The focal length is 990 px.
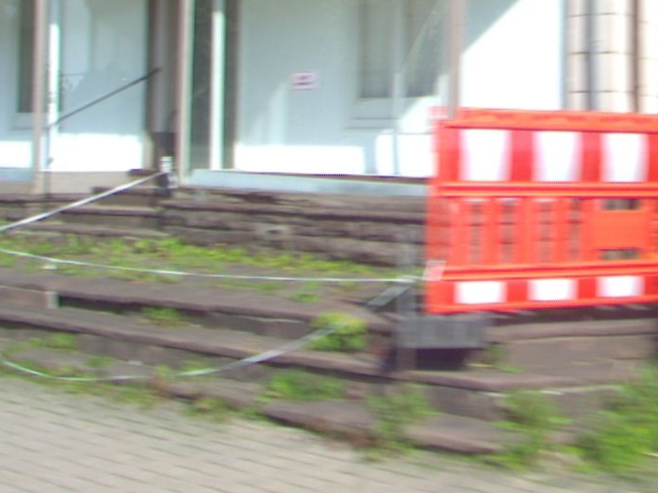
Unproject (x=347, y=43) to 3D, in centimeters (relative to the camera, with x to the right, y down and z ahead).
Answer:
(17, -175, 890)

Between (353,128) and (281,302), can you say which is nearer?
(281,302)

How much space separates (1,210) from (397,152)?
14.0ft

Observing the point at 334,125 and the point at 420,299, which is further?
the point at 334,125

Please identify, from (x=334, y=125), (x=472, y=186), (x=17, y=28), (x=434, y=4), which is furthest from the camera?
(x=17, y=28)

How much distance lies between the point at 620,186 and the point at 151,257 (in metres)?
4.67

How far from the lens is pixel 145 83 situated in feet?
35.1

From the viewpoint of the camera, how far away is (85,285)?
727 centimetres

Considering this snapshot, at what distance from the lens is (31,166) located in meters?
12.2

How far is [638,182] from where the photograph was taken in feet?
16.7

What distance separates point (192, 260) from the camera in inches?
325

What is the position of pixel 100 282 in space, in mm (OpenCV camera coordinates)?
(-1551, 222, 7381)

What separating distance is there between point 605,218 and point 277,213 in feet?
8.40

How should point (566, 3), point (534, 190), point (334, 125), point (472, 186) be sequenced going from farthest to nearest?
point (334, 125) > point (566, 3) > point (534, 190) > point (472, 186)

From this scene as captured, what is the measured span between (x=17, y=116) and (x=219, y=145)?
14.4ft

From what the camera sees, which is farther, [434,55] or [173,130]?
[173,130]

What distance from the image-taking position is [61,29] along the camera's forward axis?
1059 centimetres

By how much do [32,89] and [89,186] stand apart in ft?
8.84

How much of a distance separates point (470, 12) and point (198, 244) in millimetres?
2916

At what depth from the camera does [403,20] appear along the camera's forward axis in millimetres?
8484

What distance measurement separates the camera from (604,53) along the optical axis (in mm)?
7156

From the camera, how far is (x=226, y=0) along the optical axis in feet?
31.1

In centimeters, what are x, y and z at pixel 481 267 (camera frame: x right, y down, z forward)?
(108, 15, 696)
